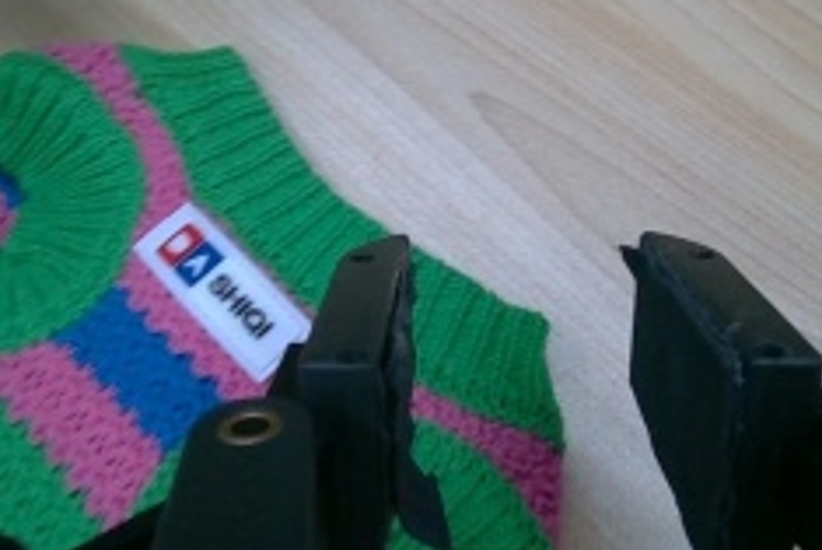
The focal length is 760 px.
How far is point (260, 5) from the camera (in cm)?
18.4
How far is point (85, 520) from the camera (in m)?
0.125
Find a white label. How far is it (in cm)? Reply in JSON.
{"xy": [197, 260], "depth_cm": 14.4}
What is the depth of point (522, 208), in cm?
16.0
